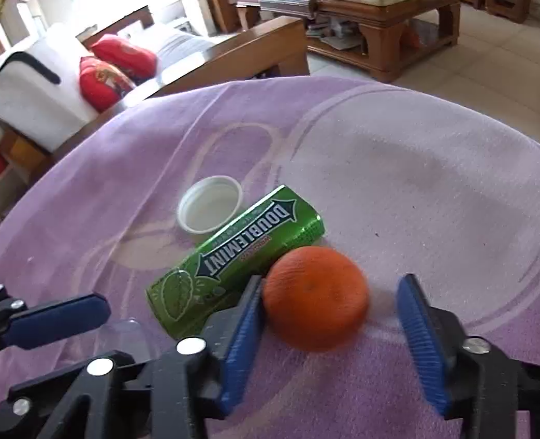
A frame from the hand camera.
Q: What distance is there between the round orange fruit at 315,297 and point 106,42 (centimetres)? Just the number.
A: 165.4
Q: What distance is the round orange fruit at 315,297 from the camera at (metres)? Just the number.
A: 0.102
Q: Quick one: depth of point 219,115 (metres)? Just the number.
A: 0.203
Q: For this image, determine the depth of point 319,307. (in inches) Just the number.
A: 4.0
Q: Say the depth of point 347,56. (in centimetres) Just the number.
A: 157.1
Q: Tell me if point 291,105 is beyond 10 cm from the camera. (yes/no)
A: Yes.
